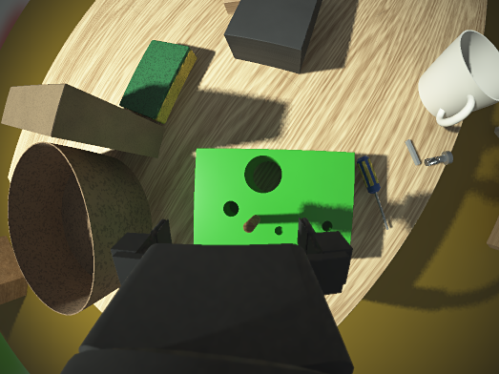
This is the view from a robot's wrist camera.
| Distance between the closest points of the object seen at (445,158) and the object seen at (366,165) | 7.7 cm |
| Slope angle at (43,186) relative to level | 88° |
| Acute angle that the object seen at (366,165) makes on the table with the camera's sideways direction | 68° |
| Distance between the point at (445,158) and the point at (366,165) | 12.4 cm |
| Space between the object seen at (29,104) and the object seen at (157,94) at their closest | 0.5 cm |
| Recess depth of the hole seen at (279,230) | 0.7 cm |
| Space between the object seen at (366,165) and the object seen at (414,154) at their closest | 6.0 cm |
